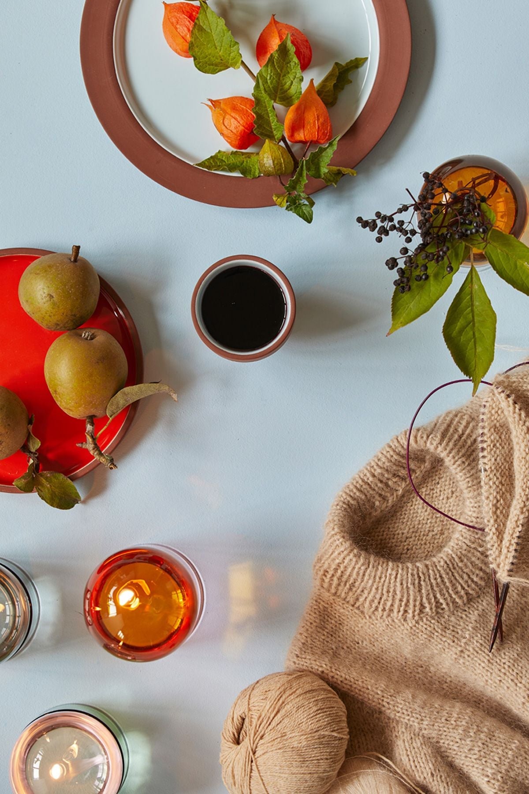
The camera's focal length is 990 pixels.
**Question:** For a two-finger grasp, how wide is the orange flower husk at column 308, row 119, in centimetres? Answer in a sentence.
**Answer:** The span of the orange flower husk at column 308, row 119 from edge to edge is 3.4 cm.

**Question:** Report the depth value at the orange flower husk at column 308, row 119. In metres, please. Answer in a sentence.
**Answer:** The orange flower husk at column 308, row 119 has a depth from the camera of 0.747 m.

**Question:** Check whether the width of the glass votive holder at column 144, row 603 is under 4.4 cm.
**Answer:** no

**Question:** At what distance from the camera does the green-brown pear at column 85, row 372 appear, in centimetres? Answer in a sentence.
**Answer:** Measured from the camera, the green-brown pear at column 85, row 372 is 73.2 cm away.

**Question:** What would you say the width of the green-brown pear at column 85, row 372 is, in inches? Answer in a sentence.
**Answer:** Measured across, the green-brown pear at column 85, row 372 comes to 2.5 in.

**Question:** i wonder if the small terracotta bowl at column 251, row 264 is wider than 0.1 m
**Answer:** no

